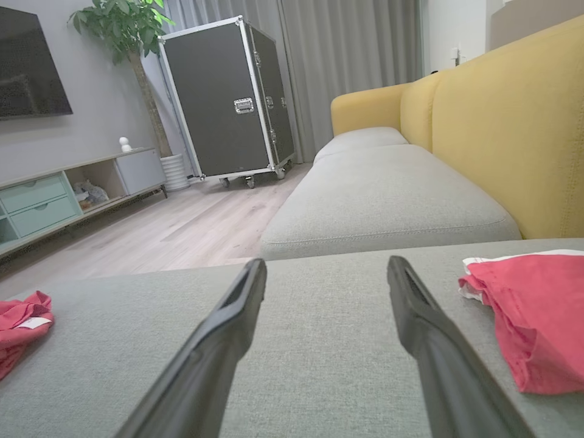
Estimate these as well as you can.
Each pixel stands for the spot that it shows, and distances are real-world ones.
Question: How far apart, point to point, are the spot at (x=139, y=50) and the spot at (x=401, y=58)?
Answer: 2.6 meters.

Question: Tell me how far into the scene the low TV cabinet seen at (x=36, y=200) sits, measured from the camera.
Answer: 2.0 meters.

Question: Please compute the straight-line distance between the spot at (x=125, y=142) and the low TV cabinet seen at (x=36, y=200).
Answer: 1.1 meters.

